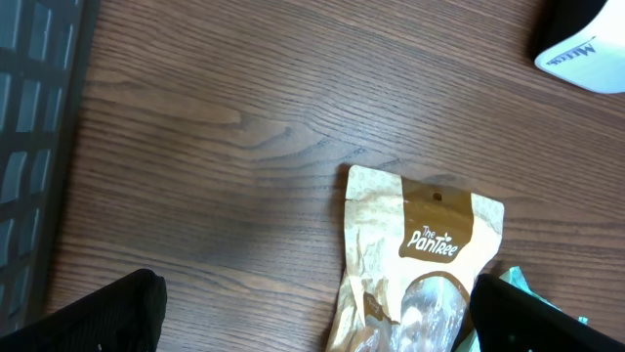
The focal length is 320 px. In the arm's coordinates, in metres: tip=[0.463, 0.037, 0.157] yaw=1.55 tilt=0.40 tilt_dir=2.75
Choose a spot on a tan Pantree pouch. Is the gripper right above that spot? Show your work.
Tan Pantree pouch: pixel (424, 228)
Where the gripper would land: (281, 201)
Gap right in the picture ≈ 0.103 m
Gap up in the picture ≈ -0.015 m
Picture right, in the arm's axes = (cos(yaw), sin(yaw)) = (cos(1.55), sin(1.55)) = (0.021, 1.000)
Picture up, in the arm's axes = (-sin(yaw), cos(yaw)) = (-1.000, 0.021)
Move = gap right * picture right + gap up * picture up = 0.103 * (0.021, 1.000) + (-0.015) * (-1.000, 0.021) = (0.017, 0.103) m
Goal = tip + move = (0.463, 0.037) + (0.017, 0.103) = (0.480, 0.140) m
Distance to move = sqrt(0.017^2 + 0.103^2) = 0.104 m
Lined up (within 0.02 m)? 0.104 >= 0.02, so no
